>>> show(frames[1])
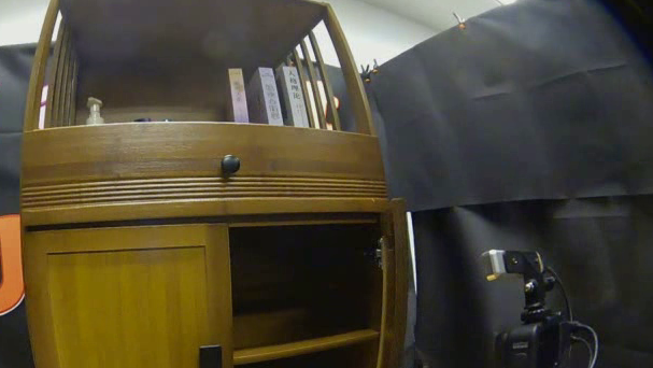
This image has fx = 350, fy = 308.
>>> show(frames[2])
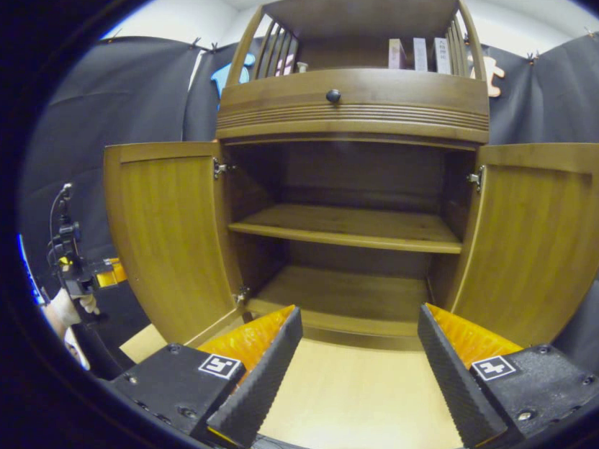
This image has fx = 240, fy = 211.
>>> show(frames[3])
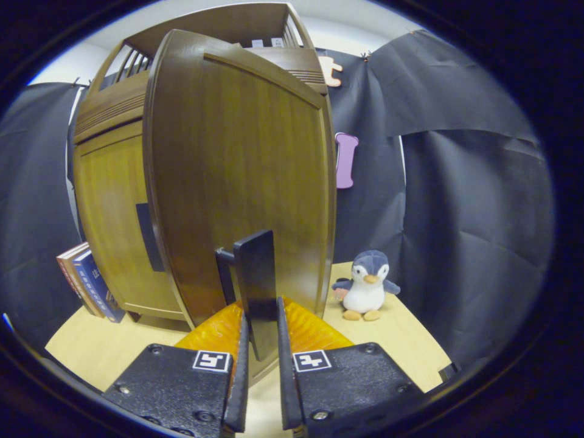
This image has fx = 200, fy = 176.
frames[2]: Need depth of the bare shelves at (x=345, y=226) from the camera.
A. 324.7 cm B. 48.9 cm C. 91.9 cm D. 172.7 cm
B

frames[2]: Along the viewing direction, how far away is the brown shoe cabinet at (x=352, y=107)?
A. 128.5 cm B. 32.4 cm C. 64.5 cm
B

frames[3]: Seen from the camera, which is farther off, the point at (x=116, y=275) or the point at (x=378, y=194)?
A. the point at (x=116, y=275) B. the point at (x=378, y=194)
B

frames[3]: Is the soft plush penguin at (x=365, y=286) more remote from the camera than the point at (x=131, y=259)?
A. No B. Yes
B

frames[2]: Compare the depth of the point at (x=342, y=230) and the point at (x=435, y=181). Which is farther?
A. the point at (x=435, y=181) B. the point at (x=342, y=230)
A

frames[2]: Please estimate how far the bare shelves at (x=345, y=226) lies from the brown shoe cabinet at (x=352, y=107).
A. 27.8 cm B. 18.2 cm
A

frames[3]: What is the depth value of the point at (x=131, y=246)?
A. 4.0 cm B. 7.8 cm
B

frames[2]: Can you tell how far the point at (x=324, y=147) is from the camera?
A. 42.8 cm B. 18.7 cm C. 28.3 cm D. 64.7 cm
D

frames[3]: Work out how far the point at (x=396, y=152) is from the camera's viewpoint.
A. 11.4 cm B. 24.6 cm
B

